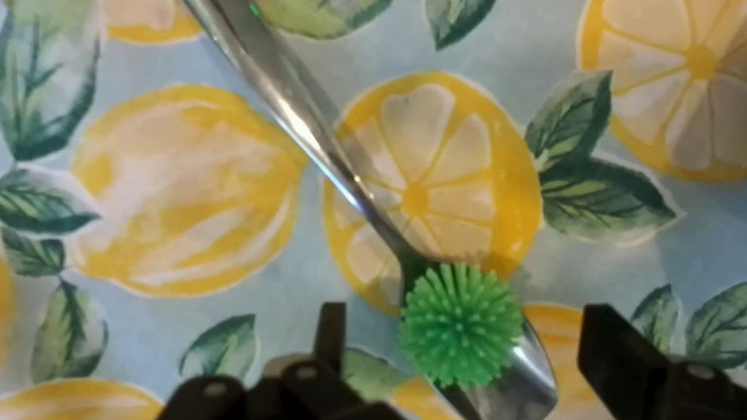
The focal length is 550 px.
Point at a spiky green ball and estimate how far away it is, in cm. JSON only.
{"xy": [463, 309], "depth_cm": 16.7}
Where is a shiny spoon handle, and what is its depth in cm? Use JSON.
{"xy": [240, 27], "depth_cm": 17.0}
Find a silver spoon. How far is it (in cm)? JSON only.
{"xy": [503, 407], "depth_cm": 19.4}
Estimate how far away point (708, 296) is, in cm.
18.8
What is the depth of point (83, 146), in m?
0.178
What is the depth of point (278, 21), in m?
0.171
